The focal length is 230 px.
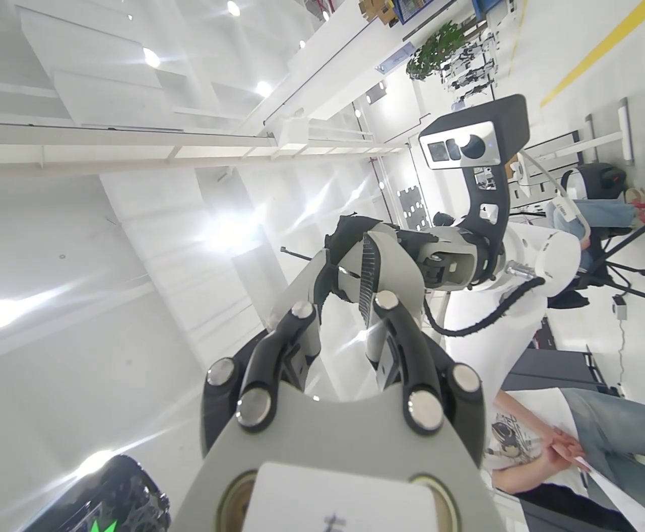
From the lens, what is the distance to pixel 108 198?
3.466 m

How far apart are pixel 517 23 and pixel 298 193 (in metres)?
4.842

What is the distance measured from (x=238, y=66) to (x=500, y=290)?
5.785 metres

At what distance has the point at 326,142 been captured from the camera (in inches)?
232.68

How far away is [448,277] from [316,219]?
5776 mm

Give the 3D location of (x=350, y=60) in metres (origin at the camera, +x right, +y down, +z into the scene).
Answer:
(0.165, -3.704, 4.412)

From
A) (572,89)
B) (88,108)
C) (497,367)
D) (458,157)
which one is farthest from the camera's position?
(88,108)

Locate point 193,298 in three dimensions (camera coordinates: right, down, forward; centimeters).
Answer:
(-269.2, 91.2, 405.1)

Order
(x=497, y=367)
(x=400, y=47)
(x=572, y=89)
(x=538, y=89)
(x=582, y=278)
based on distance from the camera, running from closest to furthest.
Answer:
1. (x=497, y=367)
2. (x=582, y=278)
3. (x=572, y=89)
4. (x=538, y=89)
5. (x=400, y=47)

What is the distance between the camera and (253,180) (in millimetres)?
5029

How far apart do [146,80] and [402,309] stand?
499.1 centimetres

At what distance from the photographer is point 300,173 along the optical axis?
574.6 cm

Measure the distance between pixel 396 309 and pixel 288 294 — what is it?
4.9cm

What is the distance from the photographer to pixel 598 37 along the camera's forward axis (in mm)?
1698

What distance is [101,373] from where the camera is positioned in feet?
10.488

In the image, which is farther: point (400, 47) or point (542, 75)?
point (400, 47)

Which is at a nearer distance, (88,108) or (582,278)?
(582,278)

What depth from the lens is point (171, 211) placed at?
154.61 inches

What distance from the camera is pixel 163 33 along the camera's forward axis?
338.7 centimetres

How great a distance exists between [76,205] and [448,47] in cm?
656.7

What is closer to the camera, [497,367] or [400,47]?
[497,367]

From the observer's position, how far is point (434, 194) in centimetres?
649.0

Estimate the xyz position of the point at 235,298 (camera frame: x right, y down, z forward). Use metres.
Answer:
(-2.145, 1.000, 4.486)
